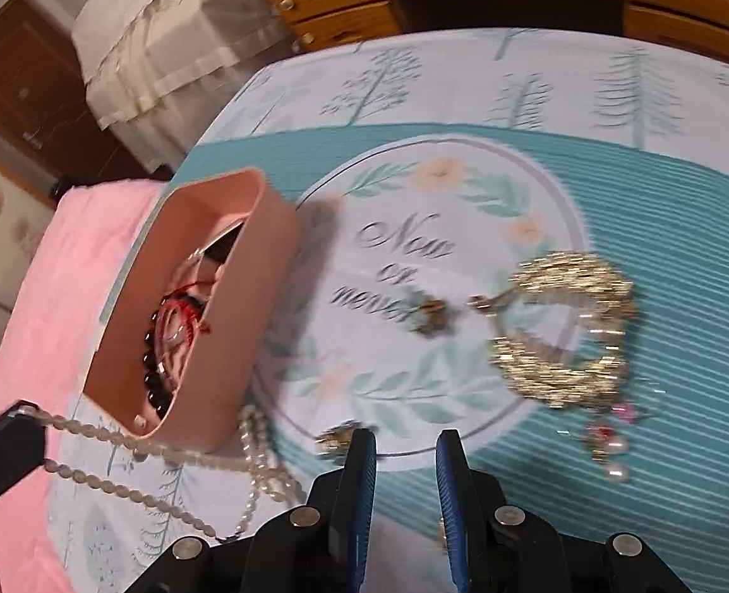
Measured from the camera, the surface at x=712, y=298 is 4.9 inches away.
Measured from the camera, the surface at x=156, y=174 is 83.2 inches away.
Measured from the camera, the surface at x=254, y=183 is 9.7 inches away.
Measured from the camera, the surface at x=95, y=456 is 10.6 inches away.
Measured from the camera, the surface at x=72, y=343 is 26.6 inches away.
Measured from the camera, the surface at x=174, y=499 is 8.1 inches away.
